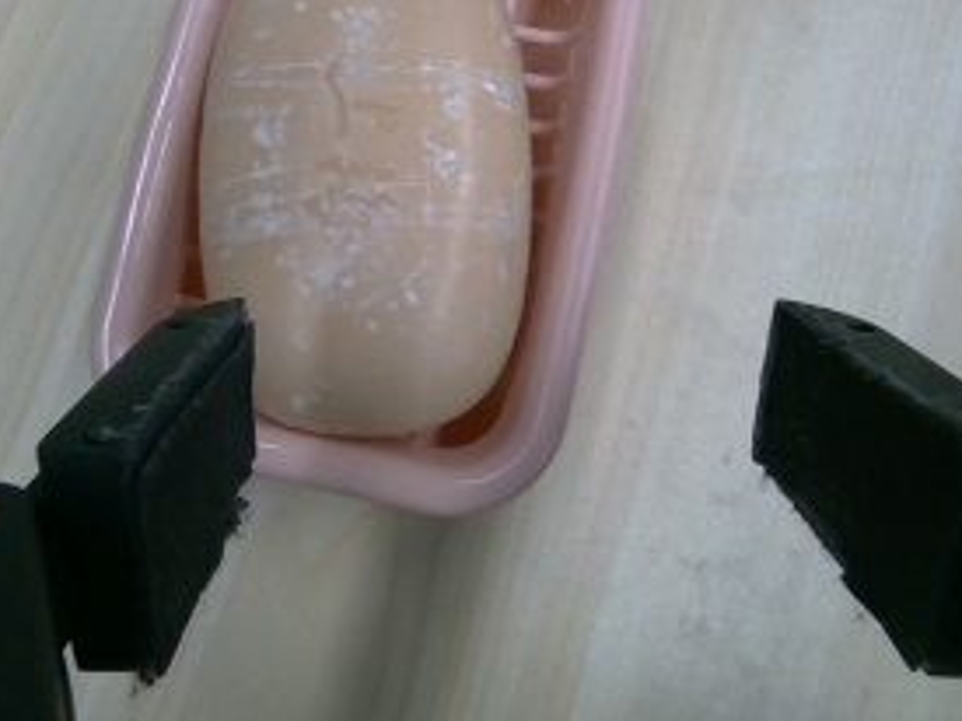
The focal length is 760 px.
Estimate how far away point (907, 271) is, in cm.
16.6
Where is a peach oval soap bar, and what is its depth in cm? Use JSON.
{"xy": [365, 176], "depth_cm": 12.3}
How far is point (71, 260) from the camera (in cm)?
16.7
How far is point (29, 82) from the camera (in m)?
0.172
